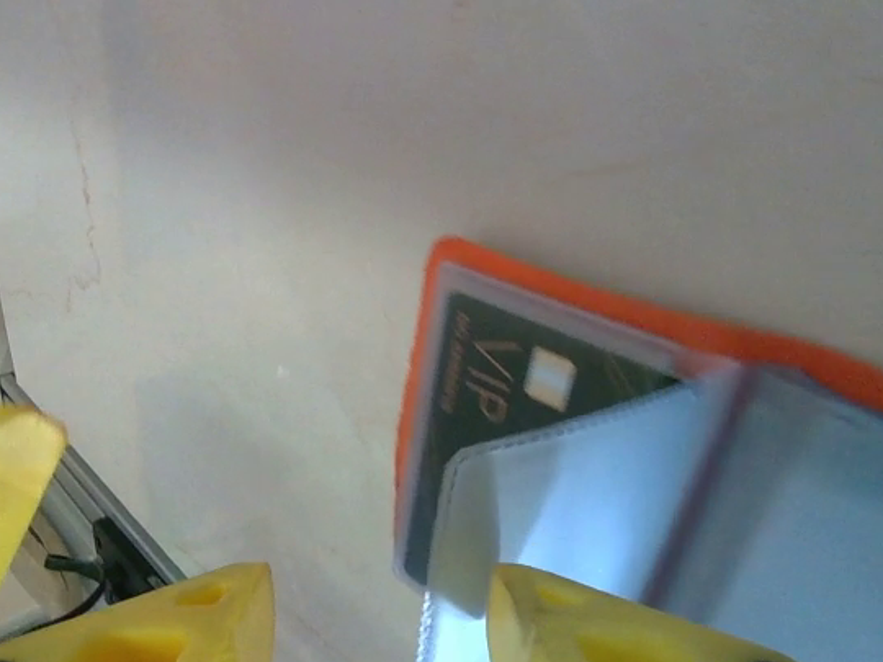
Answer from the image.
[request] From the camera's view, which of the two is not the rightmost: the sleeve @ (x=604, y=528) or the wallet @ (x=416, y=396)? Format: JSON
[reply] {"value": "the wallet"}
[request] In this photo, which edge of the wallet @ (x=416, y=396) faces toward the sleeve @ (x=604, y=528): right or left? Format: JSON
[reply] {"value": "right"}
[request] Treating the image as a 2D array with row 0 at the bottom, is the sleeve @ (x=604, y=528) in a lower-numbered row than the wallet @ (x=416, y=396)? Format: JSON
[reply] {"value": "yes"}
